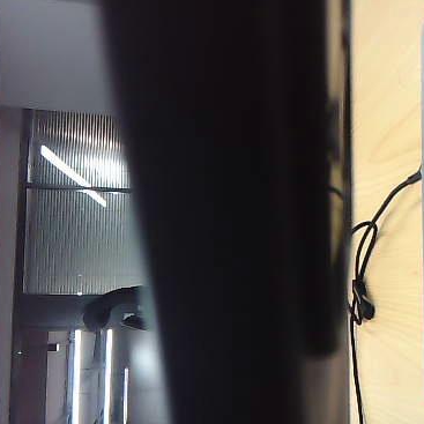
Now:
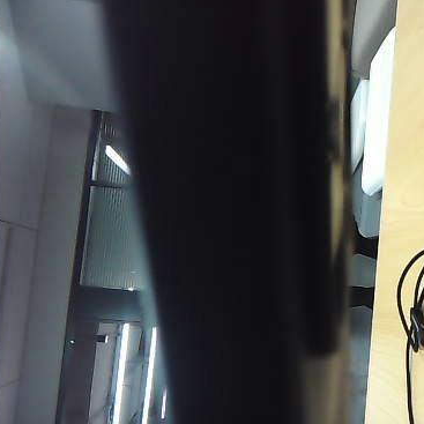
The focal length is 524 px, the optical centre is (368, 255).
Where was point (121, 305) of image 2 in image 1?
[69, 311]
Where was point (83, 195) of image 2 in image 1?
[19, 198]
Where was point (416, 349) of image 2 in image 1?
[359, 322]
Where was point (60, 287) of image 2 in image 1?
[2, 296]
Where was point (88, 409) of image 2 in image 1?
[44, 421]
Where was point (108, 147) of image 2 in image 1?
[43, 147]
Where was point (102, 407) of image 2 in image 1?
[59, 417]
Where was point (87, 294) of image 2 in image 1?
[31, 302]
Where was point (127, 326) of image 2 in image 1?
[79, 332]
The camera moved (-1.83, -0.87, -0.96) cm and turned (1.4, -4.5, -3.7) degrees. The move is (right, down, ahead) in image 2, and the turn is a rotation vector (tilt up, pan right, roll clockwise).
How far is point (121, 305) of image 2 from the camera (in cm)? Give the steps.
Match in image 1: (69, 311)
Lens distortion: small
Without the rotation = (69, 311) rotated by (-1.4, 4.5, 3.7) degrees = (117, 304)
Shift in x = 117 - 121 = -4 px, too small to triangulate
Depth by eye: about 452.6 cm
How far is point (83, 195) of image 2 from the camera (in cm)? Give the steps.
Match in image 1: (19, 198)
Lens distortion: small
Without the rotation = (19, 198) rotated by (-1.4, 4.5, 3.7) degrees = (80, 193)
Shift in x = 80 - 83 = -3 px, too small to triangulate
Depth by eye: about 448.4 cm
